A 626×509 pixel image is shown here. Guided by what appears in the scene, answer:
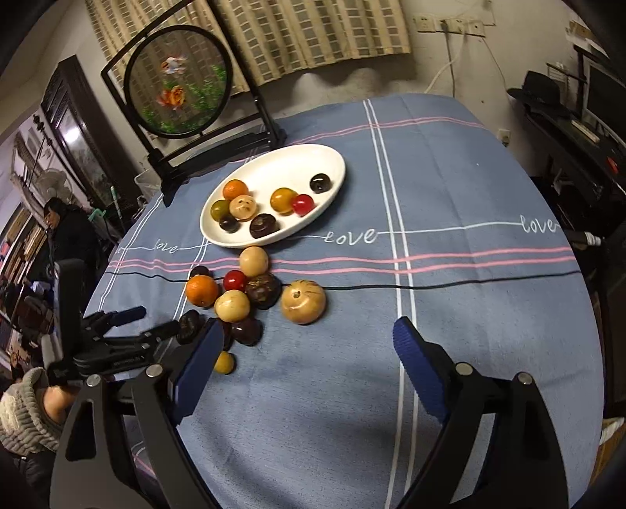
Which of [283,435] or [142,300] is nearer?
[283,435]

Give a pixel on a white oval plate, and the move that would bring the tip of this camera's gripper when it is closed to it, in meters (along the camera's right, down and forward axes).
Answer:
[297, 165], offset (-0.024, -0.205, 0.295)

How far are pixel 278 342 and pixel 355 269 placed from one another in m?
0.113

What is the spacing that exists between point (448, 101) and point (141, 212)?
1.680 metres

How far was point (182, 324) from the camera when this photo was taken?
0.261 metres

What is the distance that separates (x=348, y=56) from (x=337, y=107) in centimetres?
46.7

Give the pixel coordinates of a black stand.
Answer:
(178, 94)

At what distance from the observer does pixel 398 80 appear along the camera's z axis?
820 millimetres

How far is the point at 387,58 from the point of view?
742 mm

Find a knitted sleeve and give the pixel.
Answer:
(24, 415)

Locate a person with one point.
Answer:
(67, 231)

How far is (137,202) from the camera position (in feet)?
4.368

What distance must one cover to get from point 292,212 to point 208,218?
15.7 centimetres

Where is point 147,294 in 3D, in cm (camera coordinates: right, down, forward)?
(-29.4, 6.9, 35.9)

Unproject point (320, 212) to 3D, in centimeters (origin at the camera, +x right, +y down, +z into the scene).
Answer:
(1.4, -5.6, 30.8)

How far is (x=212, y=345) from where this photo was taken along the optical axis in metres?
0.096

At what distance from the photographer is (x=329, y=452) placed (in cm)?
15.0

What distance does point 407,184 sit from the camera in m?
0.304

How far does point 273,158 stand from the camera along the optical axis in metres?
0.450

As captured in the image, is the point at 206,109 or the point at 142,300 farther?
the point at 206,109

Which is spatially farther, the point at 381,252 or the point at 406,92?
the point at 406,92
